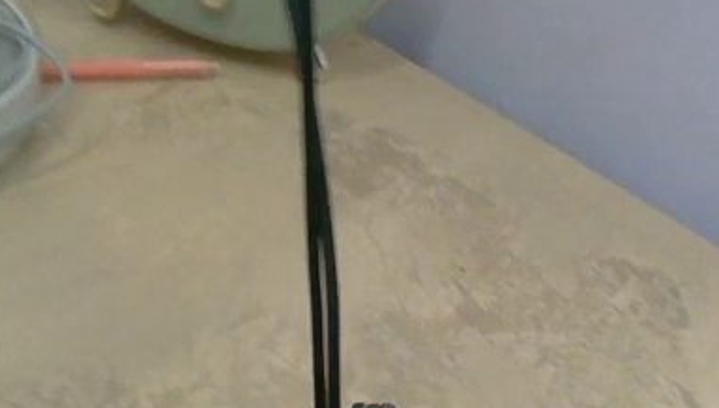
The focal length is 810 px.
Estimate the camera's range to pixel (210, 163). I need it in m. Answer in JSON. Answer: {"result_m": 0.521}
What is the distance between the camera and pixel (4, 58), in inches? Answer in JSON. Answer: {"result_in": 19.0}
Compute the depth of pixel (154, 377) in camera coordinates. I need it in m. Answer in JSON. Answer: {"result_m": 0.392}
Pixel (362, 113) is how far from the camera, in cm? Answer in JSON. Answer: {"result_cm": 61.0}
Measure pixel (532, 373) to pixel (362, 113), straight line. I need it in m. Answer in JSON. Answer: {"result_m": 0.245}
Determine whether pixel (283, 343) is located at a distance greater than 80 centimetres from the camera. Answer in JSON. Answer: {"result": false}
